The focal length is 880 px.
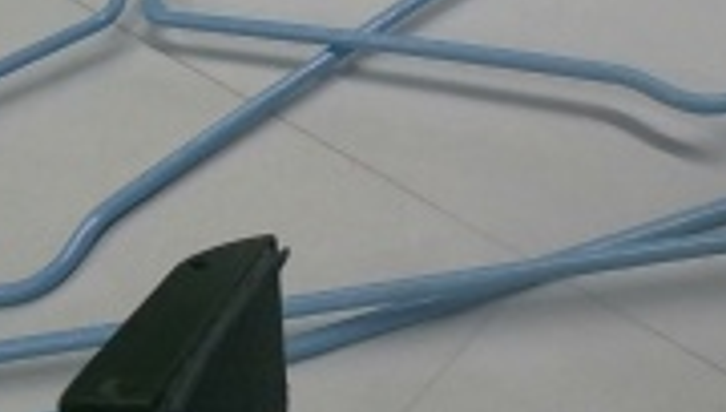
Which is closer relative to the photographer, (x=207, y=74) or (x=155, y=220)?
(x=155, y=220)

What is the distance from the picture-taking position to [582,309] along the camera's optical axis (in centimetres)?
16.7

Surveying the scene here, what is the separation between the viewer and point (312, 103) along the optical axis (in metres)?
0.221

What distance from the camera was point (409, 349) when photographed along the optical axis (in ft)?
0.558

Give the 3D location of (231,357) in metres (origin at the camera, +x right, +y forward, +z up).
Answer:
(-0.012, 0.083, -0.014)

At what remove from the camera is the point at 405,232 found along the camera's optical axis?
0.620 feet

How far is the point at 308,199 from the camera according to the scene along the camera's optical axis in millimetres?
201

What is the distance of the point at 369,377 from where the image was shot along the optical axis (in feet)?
0.553

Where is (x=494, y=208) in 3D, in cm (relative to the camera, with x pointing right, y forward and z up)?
(2.9, 18.8, -0.1)

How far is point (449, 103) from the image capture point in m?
0.210

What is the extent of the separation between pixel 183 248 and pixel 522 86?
3.41 inches

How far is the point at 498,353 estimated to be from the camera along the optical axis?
16.5 cm

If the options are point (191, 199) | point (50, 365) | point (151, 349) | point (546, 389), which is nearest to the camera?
point (151, 349)

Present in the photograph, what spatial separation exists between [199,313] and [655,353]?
10.3cm

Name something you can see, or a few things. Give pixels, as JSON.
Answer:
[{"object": "hangers", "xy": [663, 94]}]

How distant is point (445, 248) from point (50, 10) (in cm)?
15.3

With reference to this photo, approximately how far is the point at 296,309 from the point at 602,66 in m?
0.090

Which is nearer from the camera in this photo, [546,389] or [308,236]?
[546,389]
